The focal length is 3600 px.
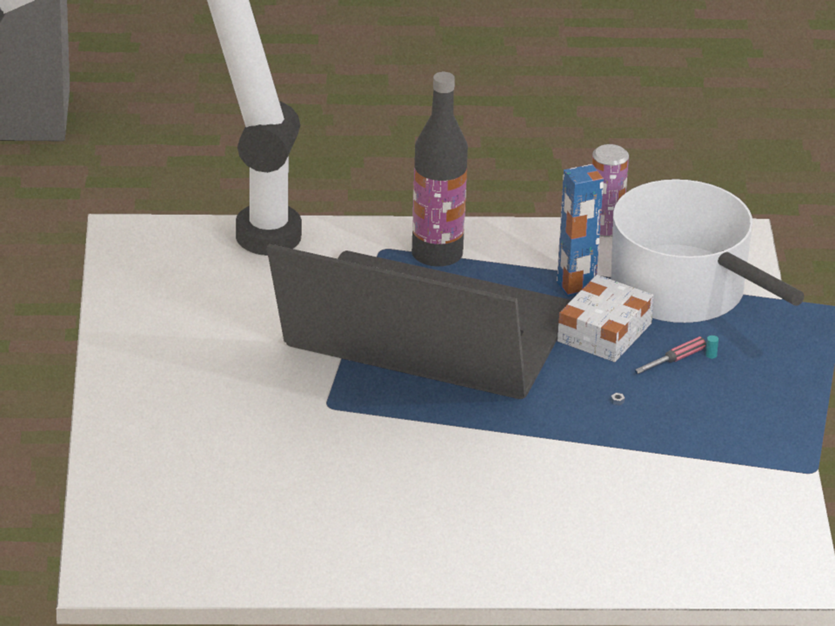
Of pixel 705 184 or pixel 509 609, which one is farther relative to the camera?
pixel 705 184

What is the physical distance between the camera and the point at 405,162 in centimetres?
710.9

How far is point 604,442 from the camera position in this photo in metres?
4.920

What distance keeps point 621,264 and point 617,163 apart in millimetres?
175

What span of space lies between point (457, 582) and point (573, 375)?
0.487 meters

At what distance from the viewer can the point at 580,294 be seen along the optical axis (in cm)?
511.4

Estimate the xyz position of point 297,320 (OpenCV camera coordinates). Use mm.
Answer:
(-168, 10, 5019)

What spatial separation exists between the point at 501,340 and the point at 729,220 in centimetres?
51.7

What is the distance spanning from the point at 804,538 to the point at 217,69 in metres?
2.880

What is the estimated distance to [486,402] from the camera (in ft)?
16.359

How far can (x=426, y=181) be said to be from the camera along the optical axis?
16.963 ft

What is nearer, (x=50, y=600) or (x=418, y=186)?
(x=418, y=186)

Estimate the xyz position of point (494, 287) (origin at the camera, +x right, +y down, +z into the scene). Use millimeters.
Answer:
(111, -37, 5191)

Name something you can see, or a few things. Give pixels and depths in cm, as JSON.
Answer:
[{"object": "bottle", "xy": [439, 182], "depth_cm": 516.4}, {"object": "laptop", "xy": [415, 319], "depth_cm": 492.0}]

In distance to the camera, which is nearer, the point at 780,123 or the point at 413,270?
the point at 413,270

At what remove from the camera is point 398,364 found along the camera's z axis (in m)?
5.024

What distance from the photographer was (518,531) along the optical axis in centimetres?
475.8

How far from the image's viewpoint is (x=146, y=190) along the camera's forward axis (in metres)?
7.000
